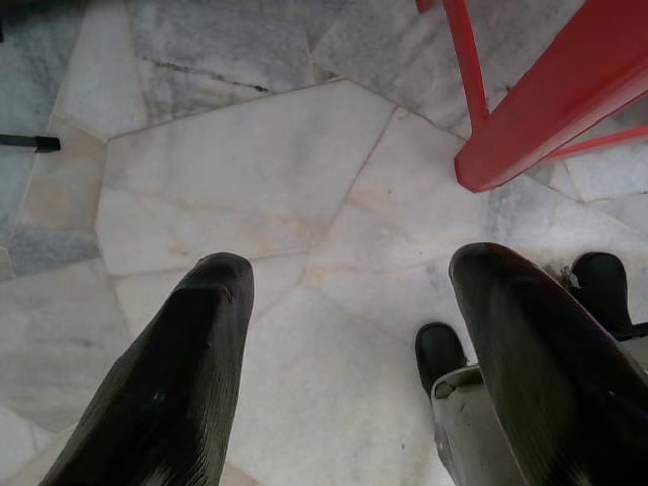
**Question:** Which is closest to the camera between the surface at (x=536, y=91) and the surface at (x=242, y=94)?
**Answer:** the surface at (x=536, y=91)

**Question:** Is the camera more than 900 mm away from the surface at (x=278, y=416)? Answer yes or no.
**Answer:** no

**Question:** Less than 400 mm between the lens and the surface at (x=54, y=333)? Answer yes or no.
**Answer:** no

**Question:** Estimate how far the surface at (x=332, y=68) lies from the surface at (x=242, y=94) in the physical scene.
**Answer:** approx. 153 mm

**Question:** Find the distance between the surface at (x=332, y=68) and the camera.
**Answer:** approx. 660 mm

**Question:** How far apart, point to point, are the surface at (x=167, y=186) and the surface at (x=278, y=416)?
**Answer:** approx. 423 mm

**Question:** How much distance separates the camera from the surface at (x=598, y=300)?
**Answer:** approx. 593 mm

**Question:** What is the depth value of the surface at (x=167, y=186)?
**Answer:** approx. 694 mm

